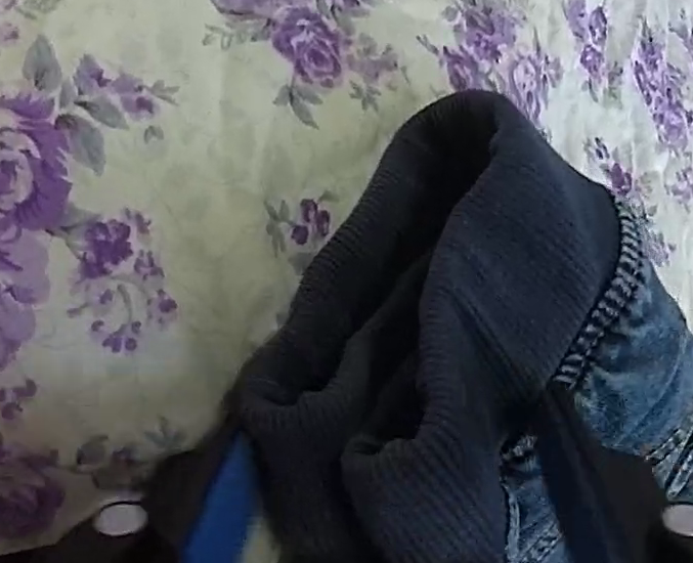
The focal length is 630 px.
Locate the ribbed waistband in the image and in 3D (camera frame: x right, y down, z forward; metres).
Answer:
[473,227], at (0.024, -0.010, 0.117)

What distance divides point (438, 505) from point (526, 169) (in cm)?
6.8

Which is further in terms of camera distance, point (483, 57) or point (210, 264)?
point (483, 57)

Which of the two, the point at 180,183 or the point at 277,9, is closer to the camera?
the point at 180,183

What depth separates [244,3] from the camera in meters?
0.131

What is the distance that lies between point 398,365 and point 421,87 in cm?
8.2

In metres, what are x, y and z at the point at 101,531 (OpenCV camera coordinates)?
(-0.033, 0.034, 0.076)

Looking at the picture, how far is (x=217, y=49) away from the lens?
4.87 inches

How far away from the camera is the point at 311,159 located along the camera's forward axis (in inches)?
5.20

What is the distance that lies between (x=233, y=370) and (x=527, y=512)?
71mm

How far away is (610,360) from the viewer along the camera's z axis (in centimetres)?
12.8

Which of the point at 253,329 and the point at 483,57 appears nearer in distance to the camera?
the point at 253,329

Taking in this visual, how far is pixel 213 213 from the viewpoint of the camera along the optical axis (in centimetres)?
11.6

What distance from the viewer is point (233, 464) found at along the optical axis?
0.316 ft

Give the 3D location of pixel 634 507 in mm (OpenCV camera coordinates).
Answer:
(39, 32, 77)

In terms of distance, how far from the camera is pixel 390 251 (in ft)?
0.418

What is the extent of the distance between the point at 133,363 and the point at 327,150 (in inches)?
2.46

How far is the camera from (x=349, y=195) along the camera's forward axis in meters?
0.137
